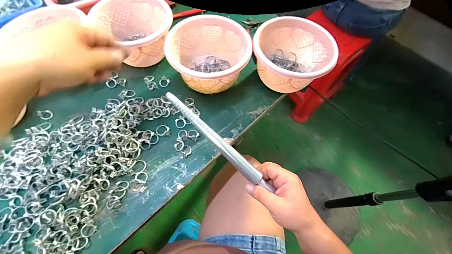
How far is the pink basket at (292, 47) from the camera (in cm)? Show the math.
Edge pixels: (253, 52), (339, 52)
Physical size ~ 17.0 cm
Size in the image = 339 - 253 = 86 px
Focal length ~ 190 px
Depth = focal length * physical size / size in the image = 190 * 17.0 / 86 = 37.6 cm
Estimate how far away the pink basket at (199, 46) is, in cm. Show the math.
Edge pixels: (164, 54), (252, 54)
Physical size ~ 17.0 cm
Size in the image = 252 - 164 = 88 px
Depth = focal length * physical size / size in the image = 190 * 17.0 / 88 = 36.7 cm
